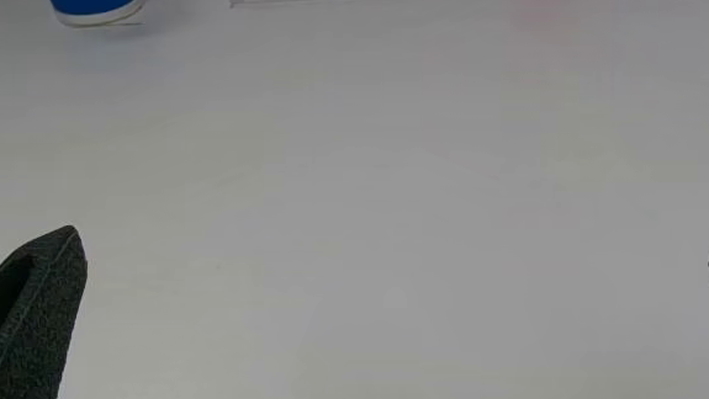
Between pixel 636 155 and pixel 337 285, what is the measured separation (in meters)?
0.16

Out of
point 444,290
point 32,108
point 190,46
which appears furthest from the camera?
point 190,46

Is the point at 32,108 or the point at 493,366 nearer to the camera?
the point at 493,366

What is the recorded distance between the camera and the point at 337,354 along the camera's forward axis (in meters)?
0.28

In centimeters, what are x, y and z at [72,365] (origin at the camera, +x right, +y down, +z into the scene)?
(-10.4, 6.1, 28.4)

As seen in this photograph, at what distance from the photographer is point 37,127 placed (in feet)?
1.41

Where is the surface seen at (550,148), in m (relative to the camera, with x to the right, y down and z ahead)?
(0.093, -0.024, 0.385)

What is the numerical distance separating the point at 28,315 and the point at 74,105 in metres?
0.37

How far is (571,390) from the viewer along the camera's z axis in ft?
0.86

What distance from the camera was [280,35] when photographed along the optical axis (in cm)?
50.6

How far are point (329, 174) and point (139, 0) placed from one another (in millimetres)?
254

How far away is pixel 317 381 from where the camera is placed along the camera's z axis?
0.27m

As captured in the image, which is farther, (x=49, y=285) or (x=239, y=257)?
(x=239, y=257)

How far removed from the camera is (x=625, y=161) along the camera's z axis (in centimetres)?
37.2

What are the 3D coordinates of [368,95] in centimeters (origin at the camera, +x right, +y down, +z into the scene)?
(0.7, -5.5, 43.6)

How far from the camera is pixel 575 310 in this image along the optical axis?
29.4cm

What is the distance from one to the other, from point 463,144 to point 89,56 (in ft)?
0.82

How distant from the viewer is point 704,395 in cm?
25.8

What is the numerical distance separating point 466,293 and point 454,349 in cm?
3.0

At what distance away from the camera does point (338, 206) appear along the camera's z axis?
0.36 meters

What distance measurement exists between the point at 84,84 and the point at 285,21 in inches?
5.29

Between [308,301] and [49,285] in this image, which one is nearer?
[49,285]

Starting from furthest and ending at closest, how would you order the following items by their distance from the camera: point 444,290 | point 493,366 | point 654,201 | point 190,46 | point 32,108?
point 190,46 → point 32,108 → point 654,201 → point 444,290 → point 493,366
